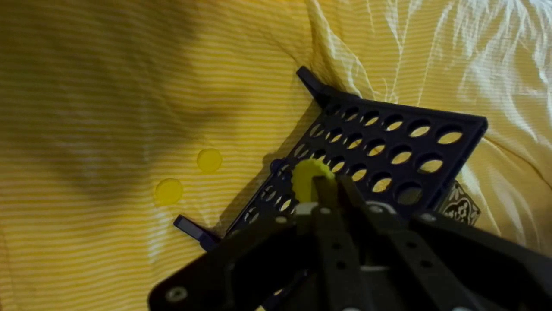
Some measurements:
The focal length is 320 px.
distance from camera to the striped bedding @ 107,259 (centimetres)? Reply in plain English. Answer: Around 36.3 cm.
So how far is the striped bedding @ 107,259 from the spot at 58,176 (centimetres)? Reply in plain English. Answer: roughly 10.9 cm
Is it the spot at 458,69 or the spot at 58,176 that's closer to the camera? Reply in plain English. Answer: The spot at 58,176, by the look of it.
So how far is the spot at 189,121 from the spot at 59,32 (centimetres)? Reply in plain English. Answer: Somewhere around 14.9 cm.
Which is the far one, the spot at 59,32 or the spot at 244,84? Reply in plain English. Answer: The spot at 244,84 is the more distant one.
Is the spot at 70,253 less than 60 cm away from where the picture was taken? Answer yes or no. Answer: yes
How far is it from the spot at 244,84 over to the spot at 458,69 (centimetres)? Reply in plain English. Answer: Around 44.5 cm.
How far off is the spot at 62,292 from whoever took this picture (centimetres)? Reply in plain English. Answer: That's 34.6 cm.
